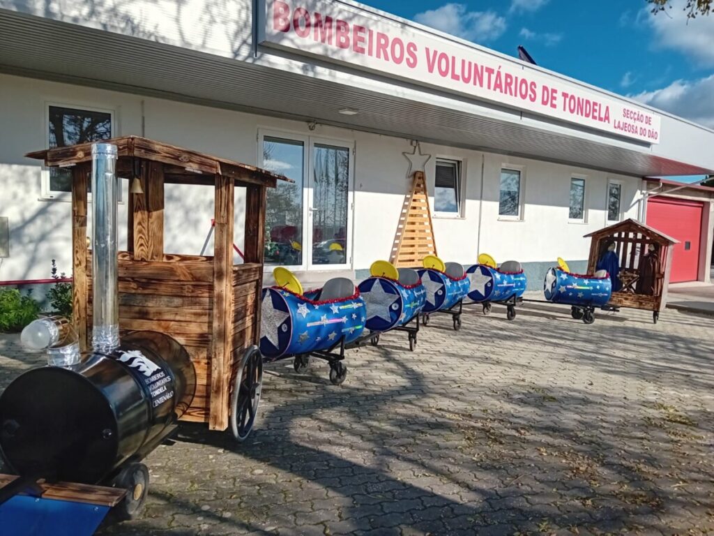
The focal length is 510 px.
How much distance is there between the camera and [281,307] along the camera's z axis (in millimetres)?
4707

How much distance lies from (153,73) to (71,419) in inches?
212

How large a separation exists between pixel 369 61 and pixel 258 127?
2.42 m

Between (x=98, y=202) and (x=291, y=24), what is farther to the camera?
(x=291, y=24)

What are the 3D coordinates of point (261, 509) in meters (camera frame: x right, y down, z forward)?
(-0.56, 1.40, 2.98)

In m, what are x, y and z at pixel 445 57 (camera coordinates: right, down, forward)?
(1.42, -3.35, 8.18)

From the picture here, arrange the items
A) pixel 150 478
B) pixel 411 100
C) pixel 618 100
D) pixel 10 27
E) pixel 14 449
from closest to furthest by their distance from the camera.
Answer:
pixel 14 449
pixel 150 478
pixel 10 27
pixel 411 100
pixel 618 100

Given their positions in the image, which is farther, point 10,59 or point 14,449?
point 10,59

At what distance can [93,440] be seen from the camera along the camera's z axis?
2.54 metres

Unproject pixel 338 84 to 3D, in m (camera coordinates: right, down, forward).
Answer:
(-0.25, -2.53, 7.09)

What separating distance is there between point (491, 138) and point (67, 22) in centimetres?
820

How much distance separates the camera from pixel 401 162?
10.9m

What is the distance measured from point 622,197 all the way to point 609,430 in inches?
554

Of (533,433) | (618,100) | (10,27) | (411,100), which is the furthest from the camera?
(618,100)

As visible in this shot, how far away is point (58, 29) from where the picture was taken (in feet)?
17.0

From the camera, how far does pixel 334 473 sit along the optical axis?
344 centimetres

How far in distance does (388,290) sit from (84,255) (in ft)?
12.0

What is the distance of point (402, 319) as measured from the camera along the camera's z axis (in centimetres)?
638

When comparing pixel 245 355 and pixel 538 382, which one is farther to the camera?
pixel 538 382

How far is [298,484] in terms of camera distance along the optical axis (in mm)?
3283

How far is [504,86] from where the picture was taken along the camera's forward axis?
907 cm

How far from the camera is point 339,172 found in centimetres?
999

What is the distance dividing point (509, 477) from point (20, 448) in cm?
289
